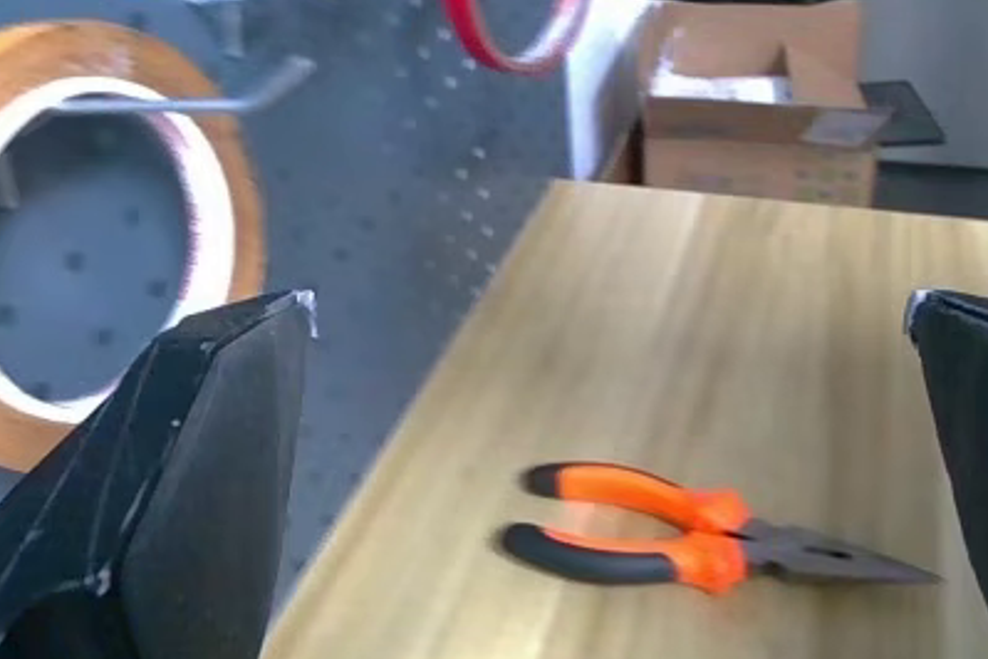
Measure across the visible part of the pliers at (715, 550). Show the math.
Physical size ≈ 4.2 cm
Edge pixels: (711, 594), (722, 490)
Size in the image = √((722 − 711)² + (594 − 490)²) = 105 px
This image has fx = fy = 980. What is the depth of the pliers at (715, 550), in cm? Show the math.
Depth = focal length × physical size ÷ size in the image = 980 × 4.2 ÷ 105 = 39.2 cm
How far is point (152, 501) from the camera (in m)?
0.066
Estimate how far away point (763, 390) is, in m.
0.465
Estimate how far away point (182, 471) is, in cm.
7.0
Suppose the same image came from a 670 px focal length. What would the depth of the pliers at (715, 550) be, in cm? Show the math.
Depth = focal length × physical size ÷ size in the image = 670 × 4.2 ÷ 105 = 26.8 cm
